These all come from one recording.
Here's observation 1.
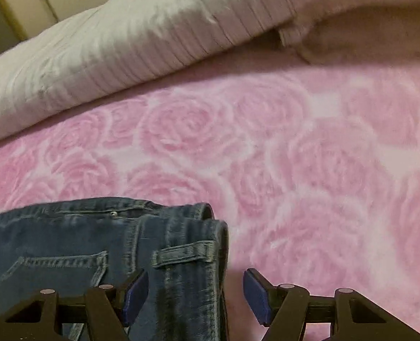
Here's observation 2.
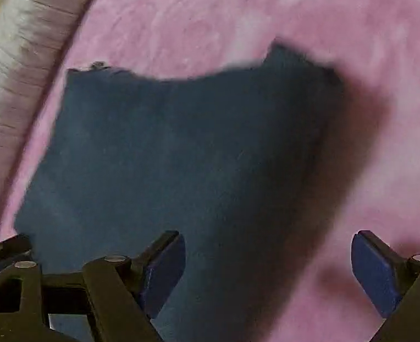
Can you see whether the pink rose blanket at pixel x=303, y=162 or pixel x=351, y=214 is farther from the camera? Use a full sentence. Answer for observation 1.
Of the pink rose blanket at pixel x=303, y=162 and pixel x=351, y=214, the one with the larger depth is the pink rose blanket at pixel x=303, y=162.

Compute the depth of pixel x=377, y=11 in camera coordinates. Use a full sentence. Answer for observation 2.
The z-distance from the camera to pixel x=377, y=11 is 192 millimetres.

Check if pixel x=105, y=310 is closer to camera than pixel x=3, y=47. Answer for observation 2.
Yep.

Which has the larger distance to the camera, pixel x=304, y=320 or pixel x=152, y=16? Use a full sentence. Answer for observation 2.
Given pixel x=304, y=320 and pixel x=152, y=16, the farther one from the lens is pixel x=152, y=16.

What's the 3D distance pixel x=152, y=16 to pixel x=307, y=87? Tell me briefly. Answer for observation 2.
Straight-line distance, pixel x=152, y=16 to pixel x=307, y=87: 265 millimetres.

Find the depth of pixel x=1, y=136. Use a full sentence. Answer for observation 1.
The range from the camera to pixel x=1, y=136 is 466 millimetres.

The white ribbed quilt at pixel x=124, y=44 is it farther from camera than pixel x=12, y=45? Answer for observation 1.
Nope.

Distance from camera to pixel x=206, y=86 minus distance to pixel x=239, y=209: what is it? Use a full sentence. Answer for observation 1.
With pixel x=239, y=209 set to zero depth, pixel x=206, y=86 sits at 140 millimetres.

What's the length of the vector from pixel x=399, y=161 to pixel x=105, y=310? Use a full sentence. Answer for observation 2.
The actual distance between pixel x=399, y=161 and pixel x=105, y=310 is close to 142 millimetres.

